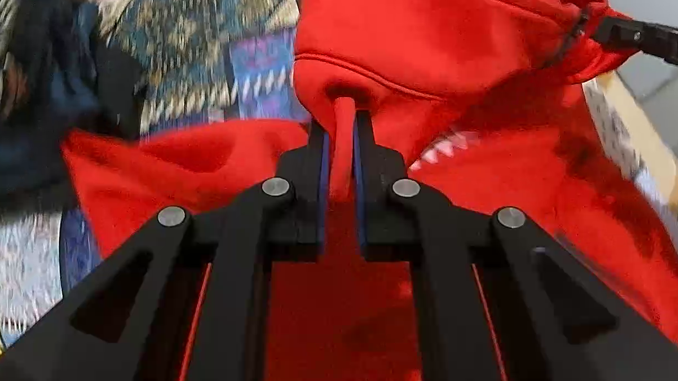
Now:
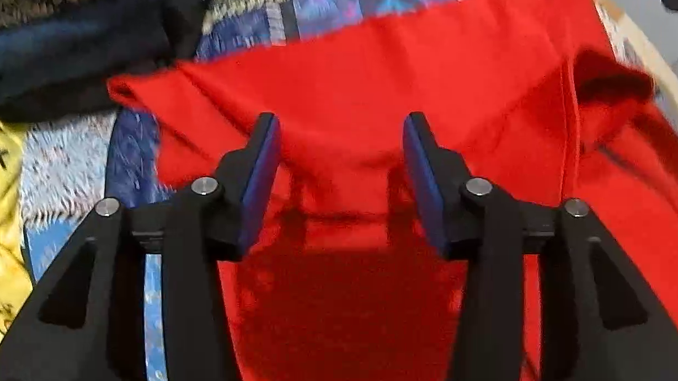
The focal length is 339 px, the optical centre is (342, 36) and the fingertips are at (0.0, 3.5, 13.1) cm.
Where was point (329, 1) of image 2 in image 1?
[281, 107]
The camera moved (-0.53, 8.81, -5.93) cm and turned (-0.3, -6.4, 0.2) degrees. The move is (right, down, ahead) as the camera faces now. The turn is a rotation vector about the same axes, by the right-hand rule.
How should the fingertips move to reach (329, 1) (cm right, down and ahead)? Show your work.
Same point in image 1: (281, 107)
Lens distortion: small
With the camera's turn undone = (281, 107) rotated by (0.3, 6.4, -0.2) degrees = (320, 104)
Parallax in y = 104 - 1 = 103 px
Pixels from centre = 104 - 36 = 68 px
Depth = (focal length · move down - pixels from centre · move ahead) / parallax = (339 · 8.81 - 68 · (-5.93)) / 103 = (2986.59 - (-403.24)) / 103 = 3389.83 / 103 = 32.9 cm
Right of the camera = (x - centre x) · depth / focal length = (329 - 342) · 32.9 / 339 = -1.3 cm
Down from the camera = (y - centre y) · depth / focal length = (1 - 36) · 32.9 / 339 = -3.4 cm
Offset = (right, down, depth) - fingertips = (-1.3, -3.4, 32.9) - (0.0, 3.5, 13.1) = (-1.3, -6.9, 19.8) cm
Between the fingers? no
